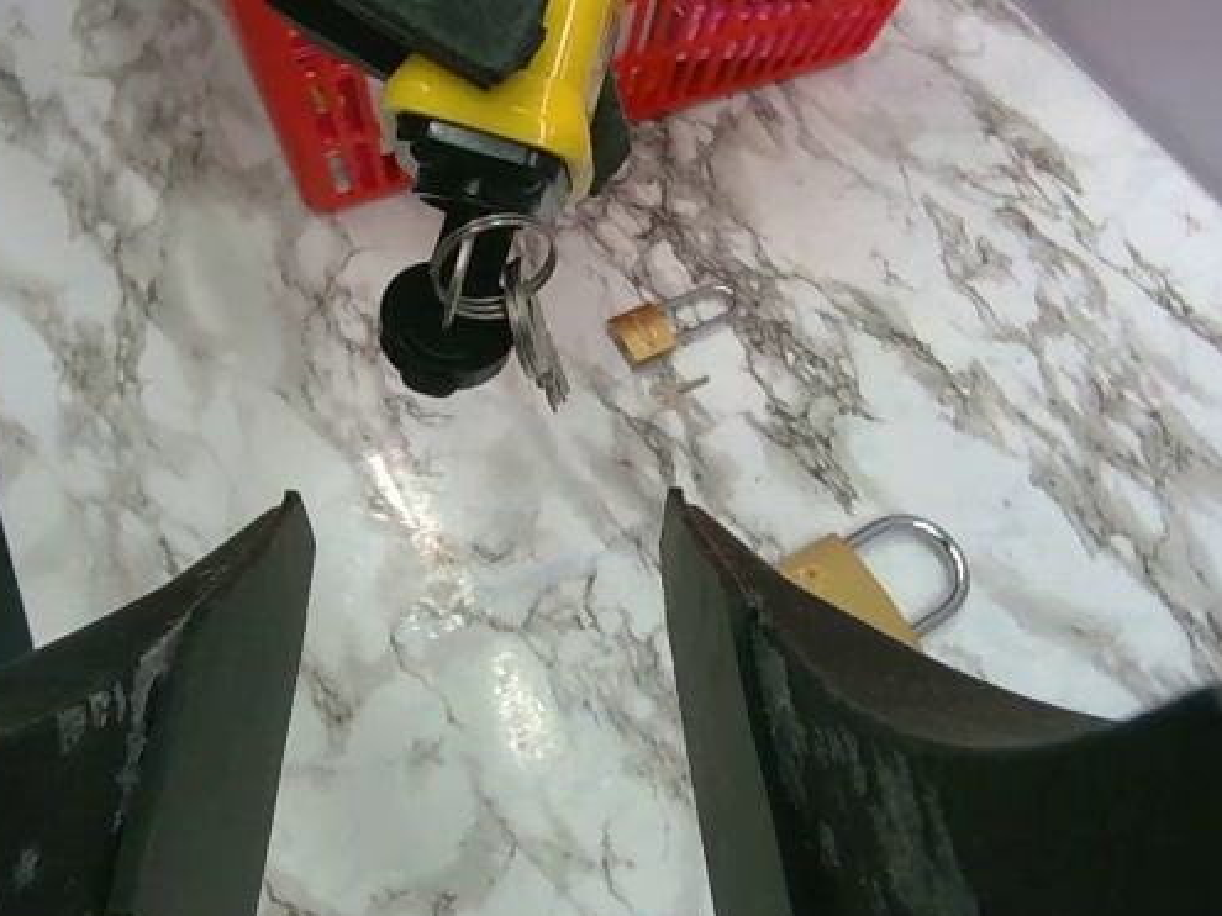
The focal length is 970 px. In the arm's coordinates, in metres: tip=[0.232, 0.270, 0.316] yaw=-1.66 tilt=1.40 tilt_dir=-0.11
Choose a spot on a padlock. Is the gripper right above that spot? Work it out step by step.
Padlock: at (828, 566)
Going straight down, the gripper lands at: (461, 807)
Gap right in the image ≈ 0.169 m
Gap up in the image ≈ 0.100 m
Image right, in the arm's axes = (cos(yaw), sin(yaw)) = (cos(-1.66), sin(-1.66)) = (-0.089, -0.996)
Image up, in the arm's axes = (-sin(yaw), cos(yaw)) = (0.996, -0.089)
Move = gap right · image right + gap up · image up = 0.169 · (-0.089, -0.996) + 0.100 · (0.996, -0.089) = (0.085, -0.177) m
Goal = tip + move = (0.232, 0.270) + (0.085, -0.177) = (0.317, 0.093) m
Length of the move = √(0.085² + (-0.177)²) = 0.196 m
Lined up (within 0.02 m)? 0.196 ≥ 0.02, so no
